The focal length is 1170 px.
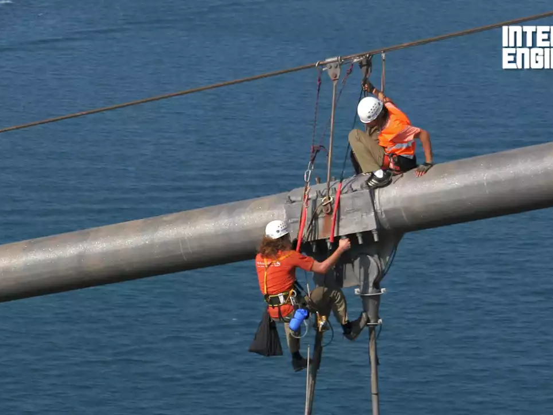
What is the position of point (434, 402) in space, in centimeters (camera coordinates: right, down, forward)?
(1031, 1273, 7647)

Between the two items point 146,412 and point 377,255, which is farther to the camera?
point 146,412

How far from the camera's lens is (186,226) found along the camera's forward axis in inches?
685

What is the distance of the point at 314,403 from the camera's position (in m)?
73.7

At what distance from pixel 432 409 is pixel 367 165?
60.4 metres

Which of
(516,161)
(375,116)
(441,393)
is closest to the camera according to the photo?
(516,161)

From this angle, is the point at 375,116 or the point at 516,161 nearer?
the point at 516,161

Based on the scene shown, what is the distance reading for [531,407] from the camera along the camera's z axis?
7615cm

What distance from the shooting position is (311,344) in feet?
193

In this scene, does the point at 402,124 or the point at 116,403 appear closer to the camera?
the point at 402,124

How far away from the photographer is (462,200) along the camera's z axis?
15.9 meters

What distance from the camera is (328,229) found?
17438mm

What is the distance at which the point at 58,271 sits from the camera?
59.5ft

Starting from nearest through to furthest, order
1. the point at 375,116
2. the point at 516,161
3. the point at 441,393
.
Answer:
1. the point at 516,161
2. the point at 375,116
3. the point at 441,393

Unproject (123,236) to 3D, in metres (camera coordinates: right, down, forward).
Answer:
(-2.30, 0.44, 17.70)

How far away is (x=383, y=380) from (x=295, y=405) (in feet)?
21.2

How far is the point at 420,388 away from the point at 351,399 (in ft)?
15.6

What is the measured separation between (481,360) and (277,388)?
14.0 m

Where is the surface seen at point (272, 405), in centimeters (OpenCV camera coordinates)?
(-28, 1295, 7673)

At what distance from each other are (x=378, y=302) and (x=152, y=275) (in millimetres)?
3573

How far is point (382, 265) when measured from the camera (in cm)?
1783

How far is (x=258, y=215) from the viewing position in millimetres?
17329

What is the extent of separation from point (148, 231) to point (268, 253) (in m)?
1.89
